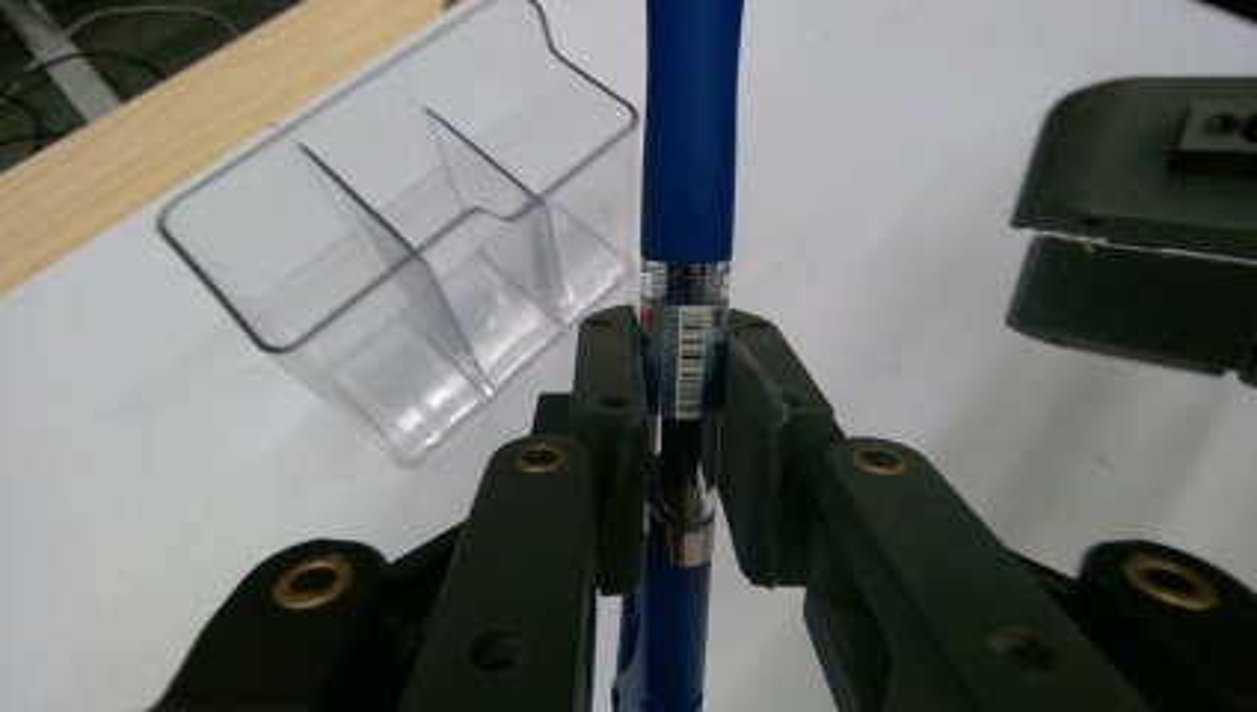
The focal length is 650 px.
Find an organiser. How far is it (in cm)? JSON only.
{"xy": [389, 173], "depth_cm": 21.5}
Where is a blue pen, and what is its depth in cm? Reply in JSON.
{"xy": [695, 357], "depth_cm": 10.0}
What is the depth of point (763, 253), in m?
0.282
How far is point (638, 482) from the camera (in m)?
0.084
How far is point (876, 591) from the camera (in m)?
0.060
